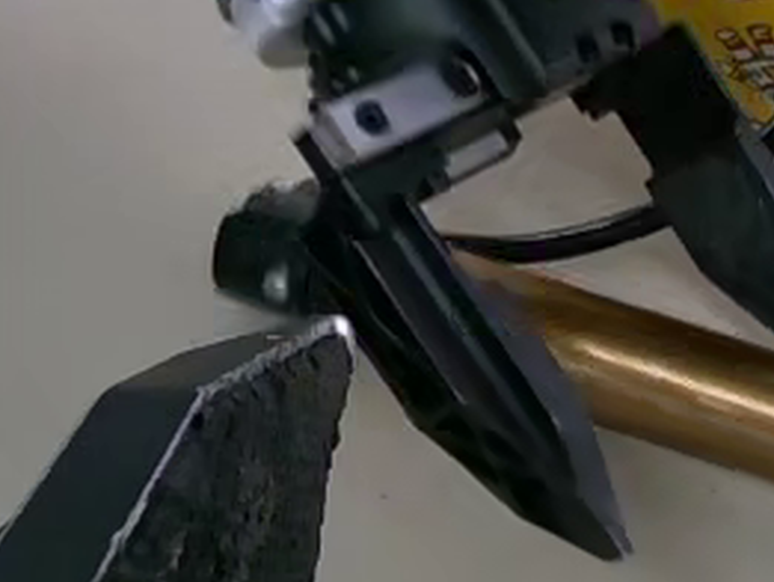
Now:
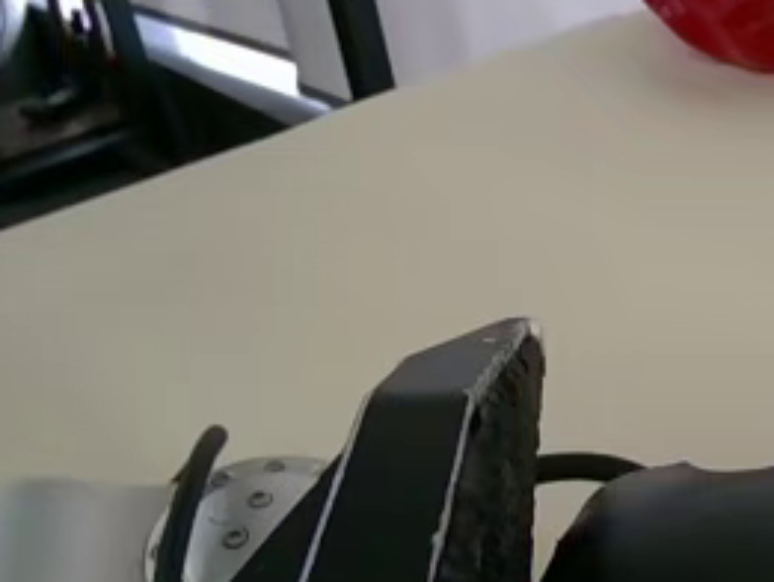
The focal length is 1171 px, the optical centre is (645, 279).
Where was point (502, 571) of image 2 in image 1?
on the gripper
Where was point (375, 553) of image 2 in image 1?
on the gripper
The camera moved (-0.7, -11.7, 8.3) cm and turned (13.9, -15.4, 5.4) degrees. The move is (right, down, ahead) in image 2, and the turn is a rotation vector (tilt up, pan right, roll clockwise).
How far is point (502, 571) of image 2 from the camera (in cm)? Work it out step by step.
In image 1: it moves with the camera, so can't triangulate
Depth by eye ~ 7.8 cm
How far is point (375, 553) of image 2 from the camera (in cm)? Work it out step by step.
In image 1: it moves with the camera, so can't triangulate
Depth by eye ~ 6.5 cm
